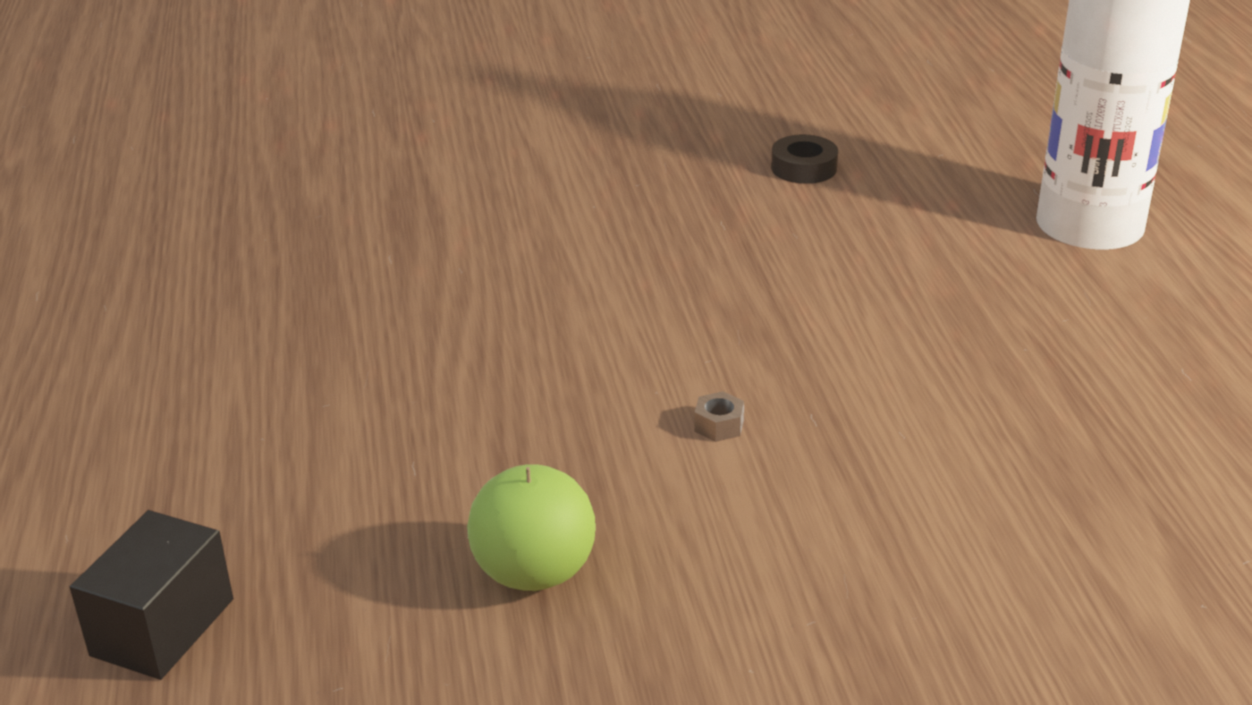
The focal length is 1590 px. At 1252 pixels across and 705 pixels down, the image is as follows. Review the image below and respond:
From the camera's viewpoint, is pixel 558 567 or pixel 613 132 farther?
pixel 613 132

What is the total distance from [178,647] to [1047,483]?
0.56 m

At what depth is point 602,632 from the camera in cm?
94.4

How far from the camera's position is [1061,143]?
4.180 ft

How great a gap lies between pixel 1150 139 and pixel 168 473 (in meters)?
0.78

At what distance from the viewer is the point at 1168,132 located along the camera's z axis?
1.47m

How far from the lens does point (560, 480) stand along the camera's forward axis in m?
0.95

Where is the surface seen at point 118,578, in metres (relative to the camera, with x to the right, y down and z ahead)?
(-0.289, 0.128, 0.905)

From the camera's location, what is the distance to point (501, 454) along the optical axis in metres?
1.09

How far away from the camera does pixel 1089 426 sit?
1.10m

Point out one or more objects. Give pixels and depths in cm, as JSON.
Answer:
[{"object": "nut", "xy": [719, 416], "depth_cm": 109.1}, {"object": "box", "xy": [152, 593], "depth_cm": 89.4}]

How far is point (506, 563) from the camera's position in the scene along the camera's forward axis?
93.7 centimetres

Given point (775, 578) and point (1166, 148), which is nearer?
point (775, 578)

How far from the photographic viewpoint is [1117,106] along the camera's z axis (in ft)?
4.03

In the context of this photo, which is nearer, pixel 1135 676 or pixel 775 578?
pixel 1135 676

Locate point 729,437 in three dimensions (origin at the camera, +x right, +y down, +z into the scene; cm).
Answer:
(7.1, 5.8, 109.6)

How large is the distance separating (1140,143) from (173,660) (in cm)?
81.8
